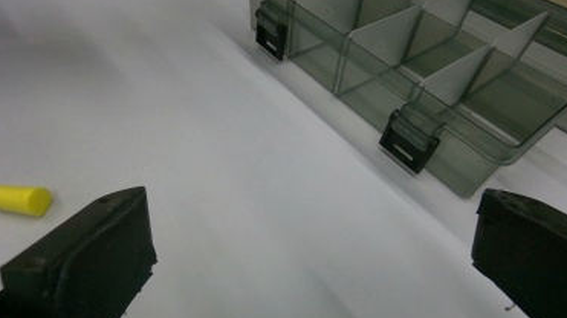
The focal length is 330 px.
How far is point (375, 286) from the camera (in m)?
0.140
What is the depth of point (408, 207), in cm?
16.4
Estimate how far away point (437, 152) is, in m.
0.164
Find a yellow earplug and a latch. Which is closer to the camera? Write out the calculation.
Yellow earplug: pixel (20, 199), depth ≈ 14.0 cm
Latch: pixel (411, 144), depth ≈ 16.3 cm
Compare the depths: 14.0 < 16.3
Answer: yellow earplug
